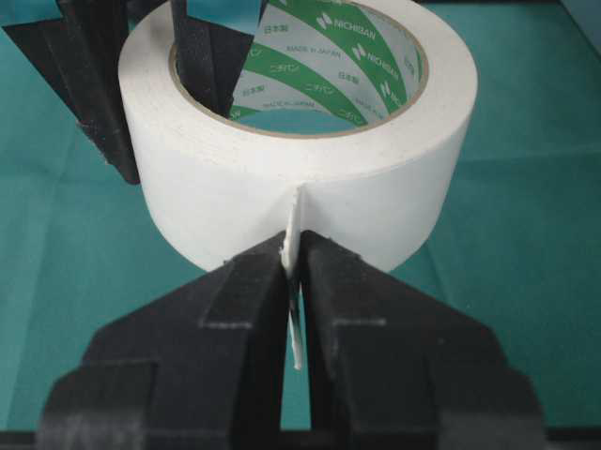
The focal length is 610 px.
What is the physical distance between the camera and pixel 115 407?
0.079m

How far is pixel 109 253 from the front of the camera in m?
0.397

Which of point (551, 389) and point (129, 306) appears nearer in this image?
point (551, 389)

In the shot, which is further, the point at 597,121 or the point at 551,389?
the point at 597,121

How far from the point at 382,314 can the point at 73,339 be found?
0.046 m

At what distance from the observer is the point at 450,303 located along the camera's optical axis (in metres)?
0.102

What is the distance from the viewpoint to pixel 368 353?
0.082m

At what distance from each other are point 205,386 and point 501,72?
0.525m

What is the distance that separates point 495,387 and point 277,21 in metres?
0.223

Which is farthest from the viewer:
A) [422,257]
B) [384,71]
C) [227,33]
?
[422,257]

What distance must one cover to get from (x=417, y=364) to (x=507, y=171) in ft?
1.316

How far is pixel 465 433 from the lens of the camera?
79 mm

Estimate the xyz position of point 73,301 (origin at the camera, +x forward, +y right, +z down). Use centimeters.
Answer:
(37.0, -13.5, 4.1)

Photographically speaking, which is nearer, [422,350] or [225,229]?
[422,350]

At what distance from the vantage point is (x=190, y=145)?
17.6 cm

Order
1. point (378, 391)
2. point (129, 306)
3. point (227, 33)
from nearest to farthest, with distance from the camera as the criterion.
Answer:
point (378, 391)
point (129, 306)
point (227, 33)

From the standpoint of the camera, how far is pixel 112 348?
84mm

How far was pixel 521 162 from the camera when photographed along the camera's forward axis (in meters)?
0.461

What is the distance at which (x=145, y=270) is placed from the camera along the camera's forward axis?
38.8 centimetres

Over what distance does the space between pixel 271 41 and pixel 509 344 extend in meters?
0.222

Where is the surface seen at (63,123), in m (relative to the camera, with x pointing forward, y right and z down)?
(0.479, -0.182, -0.087)

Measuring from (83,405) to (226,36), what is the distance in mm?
133

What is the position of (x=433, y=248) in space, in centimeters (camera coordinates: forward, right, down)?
(39.9, 9.0, 1.0)
